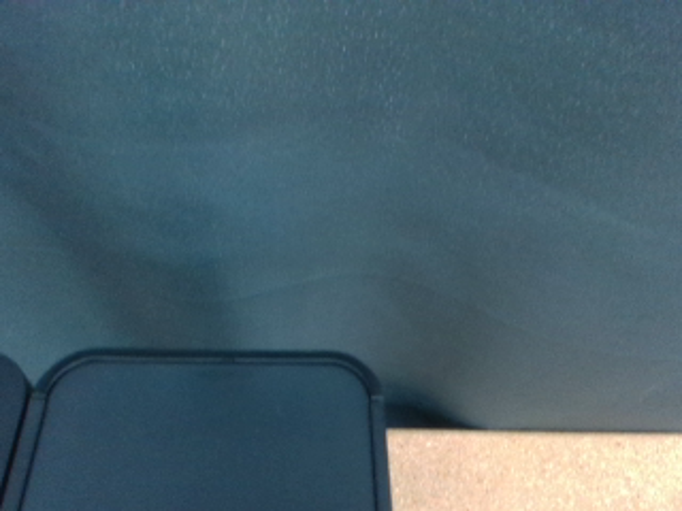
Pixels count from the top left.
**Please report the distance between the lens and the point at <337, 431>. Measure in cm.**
Roughly 22.6 centimeters

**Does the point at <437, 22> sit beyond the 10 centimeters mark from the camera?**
Yes

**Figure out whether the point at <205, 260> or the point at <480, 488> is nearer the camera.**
The point at <205, 260>

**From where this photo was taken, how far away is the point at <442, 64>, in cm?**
Roughly 25.8 centimeters

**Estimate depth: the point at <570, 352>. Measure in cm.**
Roughly 41.2 centimeters

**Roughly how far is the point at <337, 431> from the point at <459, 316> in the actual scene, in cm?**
Roughly 20.4 centimeters

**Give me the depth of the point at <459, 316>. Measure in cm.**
Roughly 41.5 centimeters

